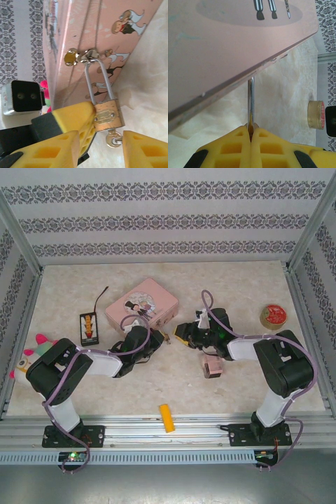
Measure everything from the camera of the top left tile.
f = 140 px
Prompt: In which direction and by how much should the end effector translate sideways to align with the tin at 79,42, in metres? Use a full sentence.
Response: The TCP must translate sideways to align with the tin at 79,42, by 0.02 metres to the left.

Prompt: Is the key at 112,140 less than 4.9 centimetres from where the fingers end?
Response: yes

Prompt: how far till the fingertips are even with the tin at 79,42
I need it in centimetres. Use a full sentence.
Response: Along the tool axis, the tin at 79,42 sits beyond the tool tip by 6 centimetres.

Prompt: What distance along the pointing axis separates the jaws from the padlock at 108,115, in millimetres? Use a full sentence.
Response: The along-axis distance from the fingertips to the padlock at 108,115 works out to 24 millimetres.

